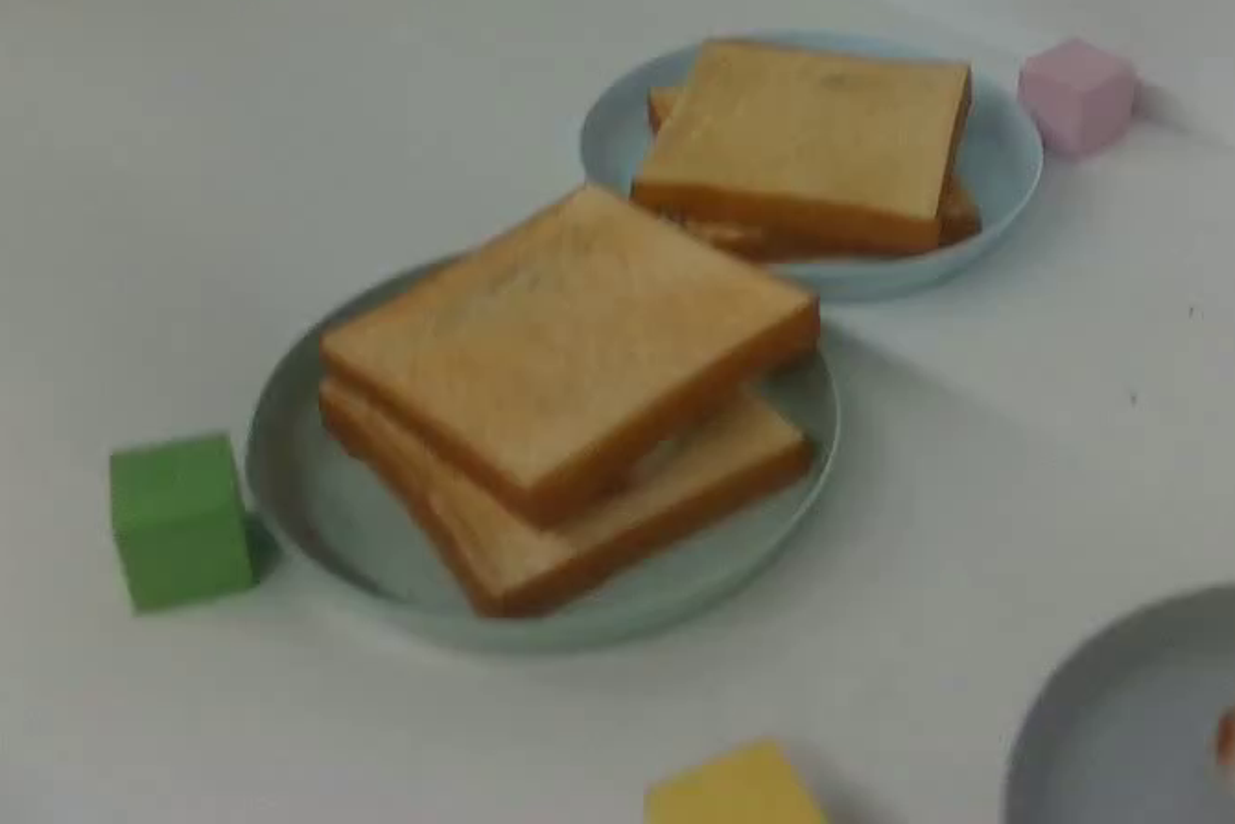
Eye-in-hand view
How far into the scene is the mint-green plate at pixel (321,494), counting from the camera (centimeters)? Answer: 52.5
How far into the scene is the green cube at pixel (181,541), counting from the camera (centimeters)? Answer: 48.0
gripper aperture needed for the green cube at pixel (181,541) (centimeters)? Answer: 3.5
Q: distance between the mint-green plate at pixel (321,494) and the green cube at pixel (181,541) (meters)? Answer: 0.054
